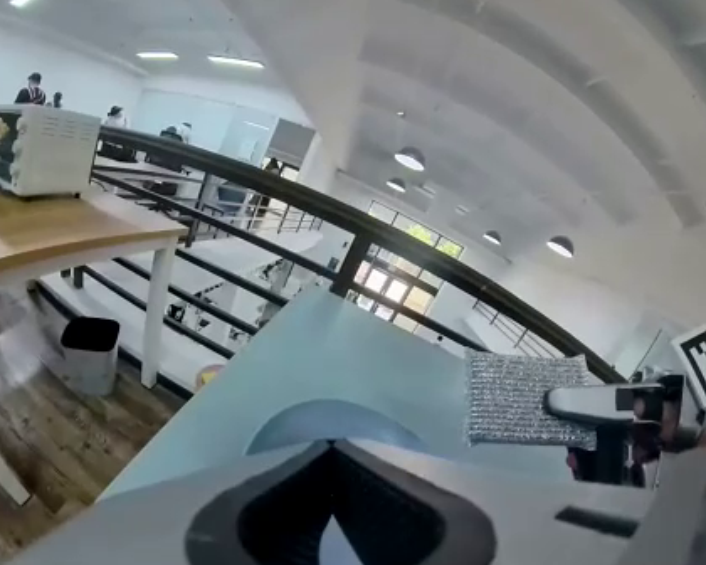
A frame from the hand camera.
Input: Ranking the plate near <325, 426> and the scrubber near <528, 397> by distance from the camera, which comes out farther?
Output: The plate
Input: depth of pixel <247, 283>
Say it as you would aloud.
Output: Ninety-four centimetres
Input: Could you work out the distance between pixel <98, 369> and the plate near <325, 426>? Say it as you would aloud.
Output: One hundred six centimetres
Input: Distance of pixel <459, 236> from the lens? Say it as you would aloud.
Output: Seven hundred forty-three centimetres
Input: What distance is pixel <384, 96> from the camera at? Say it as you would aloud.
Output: Four hundred fifty centimetres
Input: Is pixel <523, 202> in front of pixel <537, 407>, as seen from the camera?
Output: No
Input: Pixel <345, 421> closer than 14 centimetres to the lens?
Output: No
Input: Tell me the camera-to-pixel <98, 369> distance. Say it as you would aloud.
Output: Sixty-seven centimetres
